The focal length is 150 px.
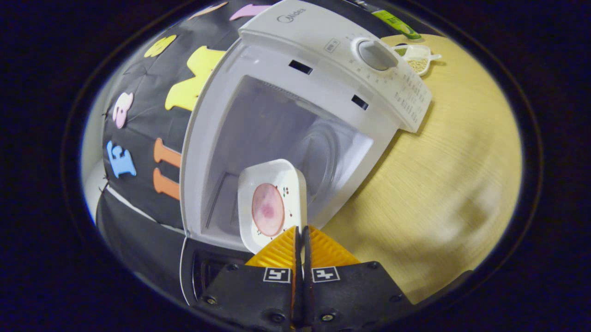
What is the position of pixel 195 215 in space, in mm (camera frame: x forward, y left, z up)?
(179, 161, -84)

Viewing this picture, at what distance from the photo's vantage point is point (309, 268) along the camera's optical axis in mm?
72

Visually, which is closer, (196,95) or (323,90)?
(323,90)

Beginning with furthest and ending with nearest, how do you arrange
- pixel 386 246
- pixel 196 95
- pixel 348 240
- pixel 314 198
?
pixel 196 95
pixel 314 198
pixel 348 240
pixel 386 246

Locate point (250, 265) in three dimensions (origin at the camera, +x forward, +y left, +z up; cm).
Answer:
(6.6, 2.7, -6.5)

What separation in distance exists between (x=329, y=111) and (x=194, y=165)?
0.556ft

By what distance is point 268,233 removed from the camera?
0.633 feet

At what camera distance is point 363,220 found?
7.88 inches

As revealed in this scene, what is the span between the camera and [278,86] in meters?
0.119

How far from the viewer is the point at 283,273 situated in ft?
0.200

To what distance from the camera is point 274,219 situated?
7.31 inches

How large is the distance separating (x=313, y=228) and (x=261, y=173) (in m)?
0.122

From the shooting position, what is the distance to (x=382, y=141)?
0.172 meters

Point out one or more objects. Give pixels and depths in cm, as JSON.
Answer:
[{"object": "microwave", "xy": [323, 60], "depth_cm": 9.4}, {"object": "white dish", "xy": [272, 203], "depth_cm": 19.3}]

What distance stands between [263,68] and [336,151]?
18.5cm

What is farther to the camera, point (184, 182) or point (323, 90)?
point (184, 182)

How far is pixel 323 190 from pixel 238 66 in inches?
9.04

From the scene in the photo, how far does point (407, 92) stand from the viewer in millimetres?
105
